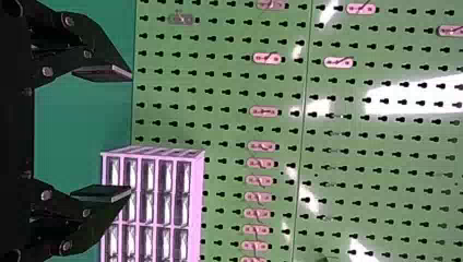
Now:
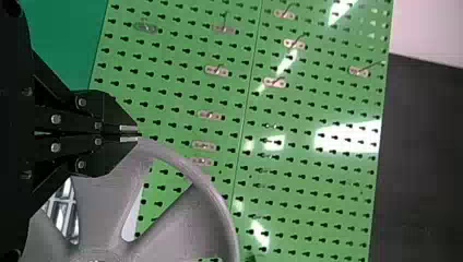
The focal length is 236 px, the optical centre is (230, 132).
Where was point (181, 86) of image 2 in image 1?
[229, 82]
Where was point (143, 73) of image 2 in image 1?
[185, 73]
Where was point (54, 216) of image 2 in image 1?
[124, 239]
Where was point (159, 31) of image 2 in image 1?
[196, 20]
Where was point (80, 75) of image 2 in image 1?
[122, 87]
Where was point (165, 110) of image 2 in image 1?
[214, 111]
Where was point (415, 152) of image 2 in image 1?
out of view
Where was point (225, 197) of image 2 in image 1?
[289, 198]
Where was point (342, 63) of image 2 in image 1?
[428, 23]
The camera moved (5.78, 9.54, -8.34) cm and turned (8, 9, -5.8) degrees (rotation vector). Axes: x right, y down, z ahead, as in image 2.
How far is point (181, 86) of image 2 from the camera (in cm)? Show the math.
Same point in image 1: (229, 82)
Lens distortion: small
Without the rotation = (229, 82) rotated by (-8, -9, 5.8) degrees = (195, 114)
Disparity in y = 114 - 86 = 28 px
Pixels from centre = 114 - 132 = -18 px
Depth = (focal length · move down - pixels from centre · move ahead) / disparity = (236 · 9.54 - (-18) · (-8.34)) / 28 = (2251.44 - 150.12) / 28 = 2101.32 / 28 = 75.0 cm
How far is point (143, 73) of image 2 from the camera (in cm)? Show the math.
Same point in image 1: (185, 73)
Lens distortion: small
Without the rotation = (185, 73) rotated by (-8, -9, 5.8) degrees = (152, 99)
Disparity in y = 99 - 73 = 26 px
Pixels from centre = 99 - 132 = -33 px
Depth = (focal length · move down - pixels from centre · move ahead) / disparity = (236 · 9.54 - (-33) · (-8.34)) / 26 = (2251.44 - 275.22) / 26 = 1976.22 / 26 = 76.0 cm
